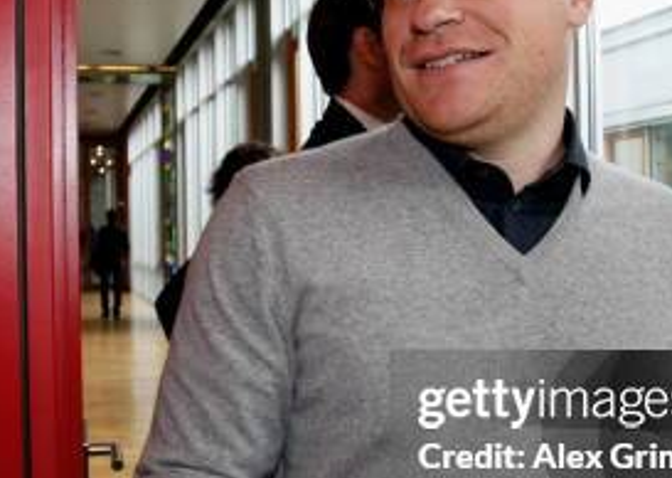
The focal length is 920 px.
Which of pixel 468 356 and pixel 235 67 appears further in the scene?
pixel 235 67

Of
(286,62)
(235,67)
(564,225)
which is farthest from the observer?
(235,67)

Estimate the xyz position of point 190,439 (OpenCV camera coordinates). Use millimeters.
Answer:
(-142, 195, 883)

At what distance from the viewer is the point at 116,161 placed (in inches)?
836

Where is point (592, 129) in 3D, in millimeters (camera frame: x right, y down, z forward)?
(920, -397, 3429)

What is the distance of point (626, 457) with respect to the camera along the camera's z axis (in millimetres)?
1013

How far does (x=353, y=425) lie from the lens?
3.02 feet

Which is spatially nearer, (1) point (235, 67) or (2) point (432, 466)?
(2) point (432, 466)

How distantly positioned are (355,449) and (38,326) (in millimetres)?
335

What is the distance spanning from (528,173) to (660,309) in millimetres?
215

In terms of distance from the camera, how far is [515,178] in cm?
111

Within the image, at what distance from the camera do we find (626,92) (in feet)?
10.8

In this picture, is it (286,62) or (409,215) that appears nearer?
(409,215)

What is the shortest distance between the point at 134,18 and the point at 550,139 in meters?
9.92

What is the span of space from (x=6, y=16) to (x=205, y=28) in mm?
10049

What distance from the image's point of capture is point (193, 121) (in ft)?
39.5

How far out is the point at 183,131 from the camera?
1280 centimetres

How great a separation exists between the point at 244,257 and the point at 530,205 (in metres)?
0.35

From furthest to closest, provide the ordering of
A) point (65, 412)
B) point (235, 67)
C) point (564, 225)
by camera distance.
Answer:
point (235, 67) → point (564, 225) → point (65, 412)

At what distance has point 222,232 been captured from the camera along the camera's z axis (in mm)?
980

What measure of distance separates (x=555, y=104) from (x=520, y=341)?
337 millimetres

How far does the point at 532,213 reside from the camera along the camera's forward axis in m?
1.09

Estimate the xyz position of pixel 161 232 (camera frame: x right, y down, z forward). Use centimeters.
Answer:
(-267, -9, 1380)
